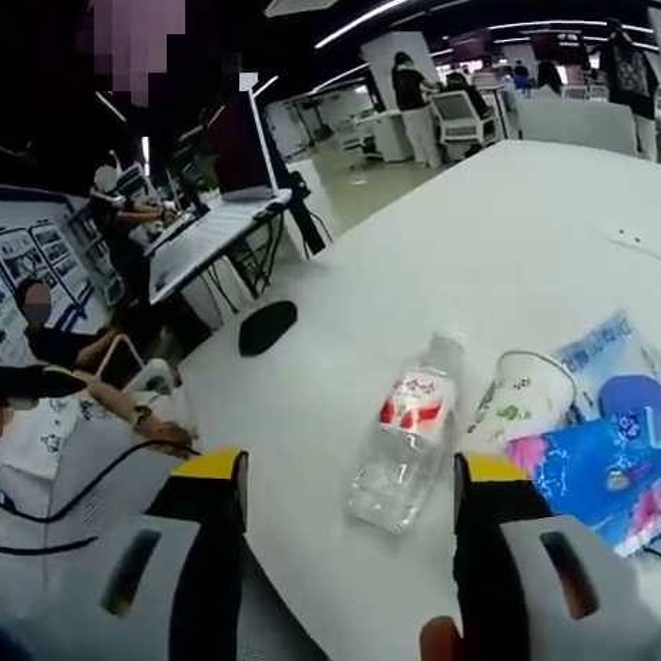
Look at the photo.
<question>If the mouse located at (267,326) is dragged toward the paper cup located at (517,393), which side of the mouse located at (267,326) trails, left or right?</question>
<answer>Left.</answer>
<question>Suppose the mouse located at (267,326) were placed in the paper cup located at (517,393)'s spot. Would it appear larger in the camera image than it does now?</question>
<answer>Yes.</answer>
<question>Which direction, left or right, is a sideways-moving arm going if it passes over the mouse located at (267,326) before the paper cup located at (517,393)?</question>
<answer>Right.</answer>
